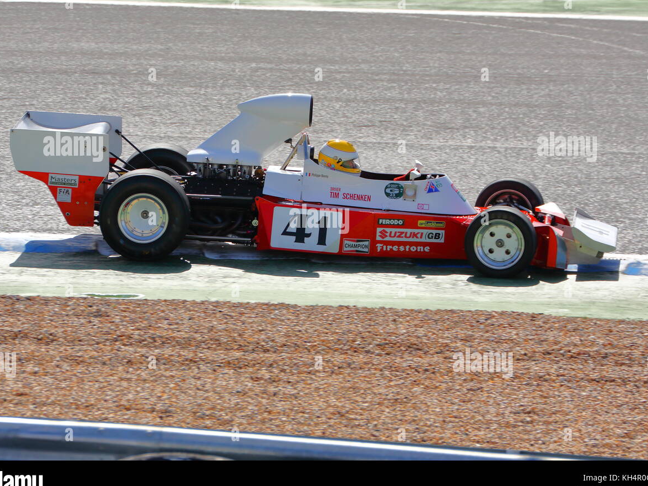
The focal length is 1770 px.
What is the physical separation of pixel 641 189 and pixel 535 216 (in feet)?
17.9

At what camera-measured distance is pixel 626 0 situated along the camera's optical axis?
1946 inches

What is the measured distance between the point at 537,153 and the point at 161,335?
13.8 m

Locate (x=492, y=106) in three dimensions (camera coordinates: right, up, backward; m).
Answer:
(2.81, 2.28, -29.42)

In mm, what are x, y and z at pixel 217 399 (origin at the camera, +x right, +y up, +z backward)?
(-595, -877, -9865)

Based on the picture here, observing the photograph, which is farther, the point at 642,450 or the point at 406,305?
the point at 406,305

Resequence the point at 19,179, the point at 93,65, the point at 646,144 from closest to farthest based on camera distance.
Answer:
the point at 19,179, the point at 646,144, the point at 93,65

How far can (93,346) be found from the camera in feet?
36.9

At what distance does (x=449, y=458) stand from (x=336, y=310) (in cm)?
535

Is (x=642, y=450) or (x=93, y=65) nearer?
(x=642, y=450)

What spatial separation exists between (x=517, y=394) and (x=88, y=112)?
702 inches

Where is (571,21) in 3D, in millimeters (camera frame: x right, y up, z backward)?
(5998, 5354, -42772)

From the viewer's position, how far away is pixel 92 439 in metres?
7.97

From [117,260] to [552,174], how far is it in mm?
8566

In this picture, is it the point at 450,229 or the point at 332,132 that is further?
the point at 332,132

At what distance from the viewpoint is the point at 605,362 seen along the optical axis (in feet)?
37.6

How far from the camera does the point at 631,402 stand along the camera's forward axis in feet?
33.9

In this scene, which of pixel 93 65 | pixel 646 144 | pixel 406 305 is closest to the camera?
pixel 406 305

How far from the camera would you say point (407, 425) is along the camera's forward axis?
944 centimetres

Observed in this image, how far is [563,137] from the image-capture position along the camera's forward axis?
26.6 m

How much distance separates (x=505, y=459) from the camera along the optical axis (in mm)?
7861

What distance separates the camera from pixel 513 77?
33.2 meters

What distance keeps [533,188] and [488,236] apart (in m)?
2.06
